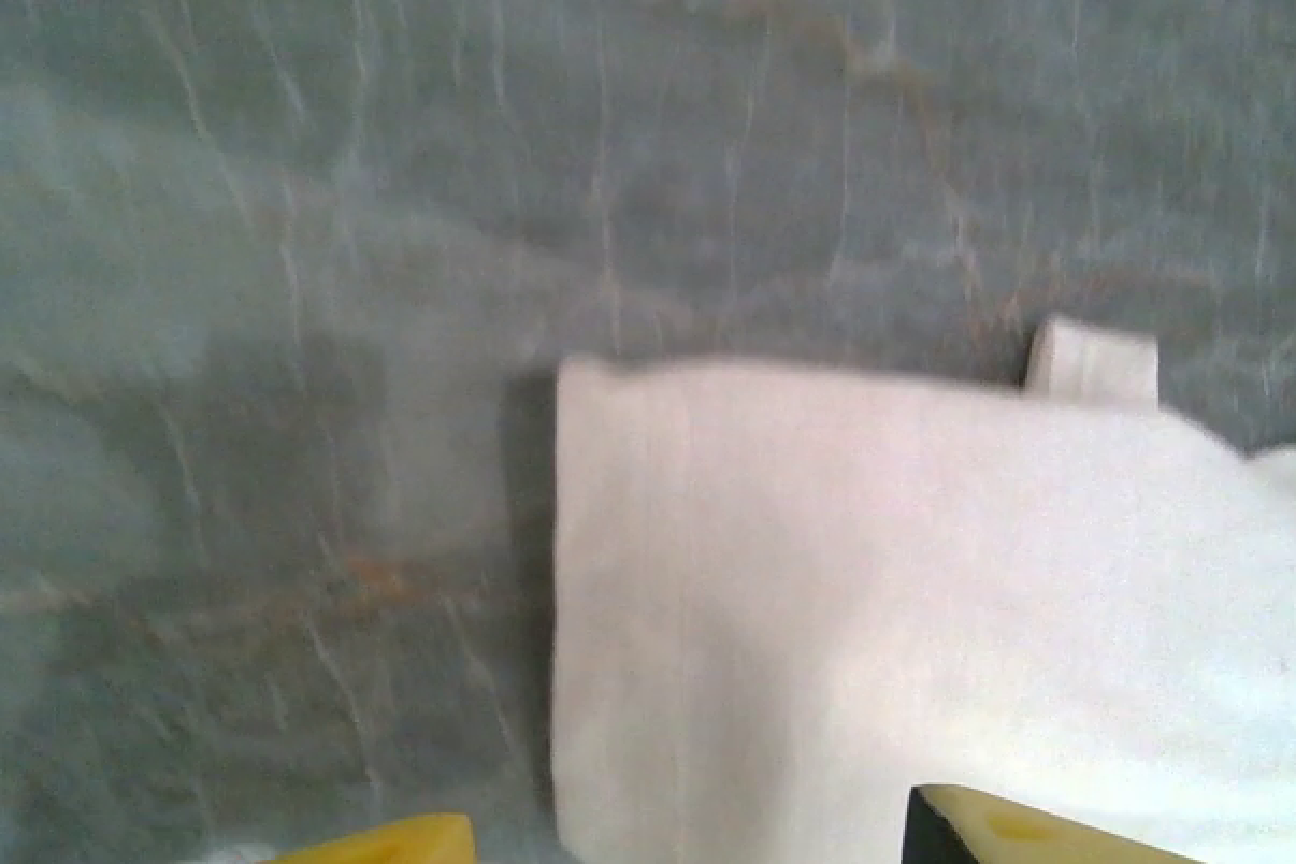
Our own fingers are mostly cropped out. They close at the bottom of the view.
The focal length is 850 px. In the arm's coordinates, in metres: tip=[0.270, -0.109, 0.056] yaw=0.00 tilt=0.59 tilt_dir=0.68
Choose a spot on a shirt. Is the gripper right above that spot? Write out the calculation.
Shirt: pixel (903, 624)
Spot straight below the gripper: (571, 727)
Offset right in the image ≈ 0.051 m
Offset up in the image ≈ 0.013 m
Image right, in the arm's axes = (cos(yaw), sin(yaw)) = (cos(0.00), sin(0.00)) = (1.000, 0.000)
Image up, in the arm's axes = (-sin(yaw), cos(yaw)) = (0.000, 1.000)
Move = offset right * image right + offset up * image up = 0.051 * (1.000, 0.000) + 0.013 * (0.000, 1.000) = (0.051, 0.013) m
New position = tip + move = (0.270, -0.109) + (0.051, 0.013) = (0.321, -0.096) m
Length of the move = sqrt(0.051^2 + 0.013^2) = 0.053 m
Lined up (within 0.02 m)? 0.053 >= 0.02, so no
